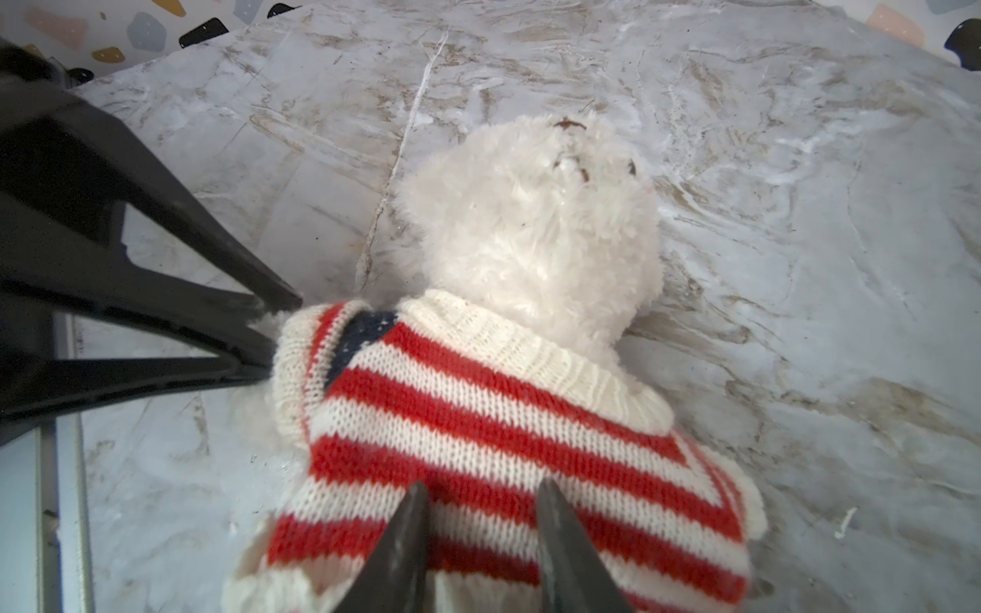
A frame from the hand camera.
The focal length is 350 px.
Along the tool axis, the sweater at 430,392 sits beyond the tool tip by 2.0 centimetres.
Along where the gripper points, the separation between its tips and the sleeve at 314,326 is 3.9 centimetres.
The horizontal and vertical correction to target the sweater is 1.4 centimetres left and 1.8 centimetres up.
Taken left-right from the claw, the sleeve at 314,326 is located 5.5 centimetres left.
In the camera picture, the jaws need to travel toward the sleeve at 314,326 by going up.
